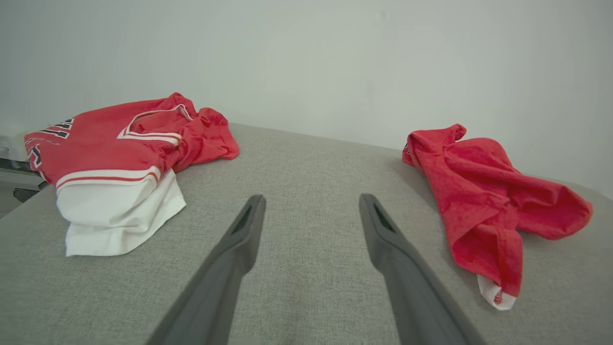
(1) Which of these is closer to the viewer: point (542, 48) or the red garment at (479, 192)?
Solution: the red garment at (479, 192)
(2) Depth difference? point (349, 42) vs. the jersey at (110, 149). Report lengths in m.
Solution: 0.301 m
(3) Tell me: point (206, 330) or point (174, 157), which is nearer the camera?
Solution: point (206, 330)
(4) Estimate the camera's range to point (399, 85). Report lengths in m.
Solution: 0.592 m
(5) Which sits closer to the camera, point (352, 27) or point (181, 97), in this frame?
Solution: point (181, 97)
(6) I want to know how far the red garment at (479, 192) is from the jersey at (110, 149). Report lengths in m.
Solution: 0.408 m
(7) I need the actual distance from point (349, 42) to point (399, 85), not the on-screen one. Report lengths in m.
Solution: 0.165 m
